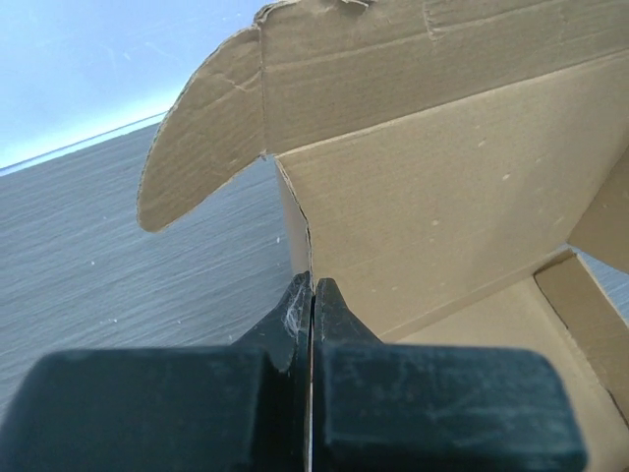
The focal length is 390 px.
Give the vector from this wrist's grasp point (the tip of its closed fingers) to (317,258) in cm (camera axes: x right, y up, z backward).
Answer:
(0.4, 0.7, -4.6)

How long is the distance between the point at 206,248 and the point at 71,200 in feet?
0.58

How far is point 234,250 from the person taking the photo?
41.5 centimetres

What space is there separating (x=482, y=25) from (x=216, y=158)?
0.10 m

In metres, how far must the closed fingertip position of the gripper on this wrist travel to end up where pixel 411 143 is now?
0.07

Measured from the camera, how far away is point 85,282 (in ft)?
1.33

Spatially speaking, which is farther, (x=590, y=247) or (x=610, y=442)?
(x=610, y=442)

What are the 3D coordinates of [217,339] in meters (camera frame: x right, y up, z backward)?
(-0.096, -0.101, -0.380)

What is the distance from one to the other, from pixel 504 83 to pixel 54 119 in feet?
1.59

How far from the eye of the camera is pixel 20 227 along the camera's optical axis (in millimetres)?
430

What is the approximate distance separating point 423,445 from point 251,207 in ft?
1.36

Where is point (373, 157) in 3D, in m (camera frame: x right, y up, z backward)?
(0.025, 0.033, -0.161)

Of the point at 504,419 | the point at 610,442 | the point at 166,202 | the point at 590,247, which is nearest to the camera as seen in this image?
the point at 504,419

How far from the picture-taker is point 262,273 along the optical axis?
40.4 centimetres

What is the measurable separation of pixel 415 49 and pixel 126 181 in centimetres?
41.0

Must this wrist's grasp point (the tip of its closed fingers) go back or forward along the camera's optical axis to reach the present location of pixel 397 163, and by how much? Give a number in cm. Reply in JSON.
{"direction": "forward", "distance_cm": 2.0}

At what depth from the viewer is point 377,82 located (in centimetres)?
13.3

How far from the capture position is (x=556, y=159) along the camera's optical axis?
22.4 cm

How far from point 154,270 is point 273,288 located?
129 millimetres

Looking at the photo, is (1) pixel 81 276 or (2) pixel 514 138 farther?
(1) pixel 81 276

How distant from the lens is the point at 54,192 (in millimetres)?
446

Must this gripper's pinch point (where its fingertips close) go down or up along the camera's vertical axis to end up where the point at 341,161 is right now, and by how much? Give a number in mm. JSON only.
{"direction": "up", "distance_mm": 48}

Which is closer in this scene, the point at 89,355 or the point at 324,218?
the point at 89,355

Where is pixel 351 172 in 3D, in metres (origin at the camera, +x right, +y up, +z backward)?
(0.015, 0.027, -0.162)

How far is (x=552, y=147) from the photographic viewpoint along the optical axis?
0.21m

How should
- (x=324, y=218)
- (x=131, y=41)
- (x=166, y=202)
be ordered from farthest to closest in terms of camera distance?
(x=131, y=41) > (x=324, y=218) > (x=166, y=202)

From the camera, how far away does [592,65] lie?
175 millimetres
